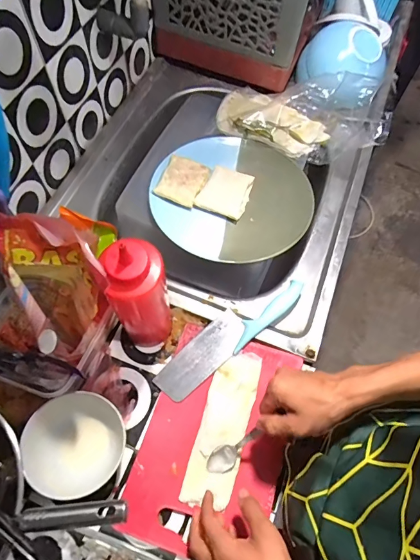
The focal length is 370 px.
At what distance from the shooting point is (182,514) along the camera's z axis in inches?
18.39

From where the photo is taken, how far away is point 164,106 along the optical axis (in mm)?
782

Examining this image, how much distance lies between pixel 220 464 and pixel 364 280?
3.997 feet

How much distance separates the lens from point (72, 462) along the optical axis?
0.469 metres

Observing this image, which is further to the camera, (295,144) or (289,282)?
(295,144)

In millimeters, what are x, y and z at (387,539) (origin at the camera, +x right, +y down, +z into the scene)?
(147, 215, 305)

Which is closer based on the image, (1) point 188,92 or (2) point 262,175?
(2) point 262,175

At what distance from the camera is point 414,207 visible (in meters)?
1.716

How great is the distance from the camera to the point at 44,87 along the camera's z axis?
525 mm

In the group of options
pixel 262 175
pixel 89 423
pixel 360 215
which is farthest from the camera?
pixel 360 215

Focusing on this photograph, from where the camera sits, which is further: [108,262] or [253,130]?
[253,130]

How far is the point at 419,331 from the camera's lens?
4.666ft

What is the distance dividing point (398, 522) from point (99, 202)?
1.982 ft

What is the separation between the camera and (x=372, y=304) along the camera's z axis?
1470 millimetres

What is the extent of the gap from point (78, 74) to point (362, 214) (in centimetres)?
136.9

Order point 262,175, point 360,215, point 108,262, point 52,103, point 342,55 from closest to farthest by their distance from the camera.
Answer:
point 108,262, point 52,103, point 262,175, point 342,55, point 360,215

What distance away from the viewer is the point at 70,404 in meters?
0.491

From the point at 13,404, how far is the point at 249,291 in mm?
402

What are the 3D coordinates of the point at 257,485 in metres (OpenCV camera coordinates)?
(0.062, 0.266, 0.478)

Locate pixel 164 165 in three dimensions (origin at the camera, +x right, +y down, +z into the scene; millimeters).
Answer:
(-75, -190, 613)

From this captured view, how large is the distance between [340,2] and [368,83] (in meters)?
0.297

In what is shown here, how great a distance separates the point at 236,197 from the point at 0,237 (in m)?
0.355

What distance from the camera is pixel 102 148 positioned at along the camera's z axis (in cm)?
68.4
